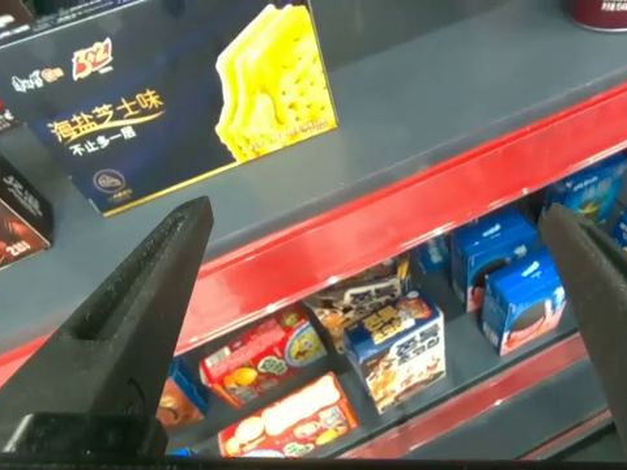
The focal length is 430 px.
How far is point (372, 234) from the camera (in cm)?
25.3
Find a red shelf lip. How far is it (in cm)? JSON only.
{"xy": [450, 196], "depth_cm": 25.9}
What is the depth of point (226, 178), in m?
0.274
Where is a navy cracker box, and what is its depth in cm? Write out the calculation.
Position in the image: (174, 106)
Edge pixels: (34, 133), (312, 25)
Size in pixels = √((312 - 34)² + (133 - 25)²) = 298 px
Physical size ≈ 15.9 cm
Depth = focal length × physical size / size in pixels = 430 × 15.9 / 298 = 22.9 cm
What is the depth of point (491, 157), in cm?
25.8
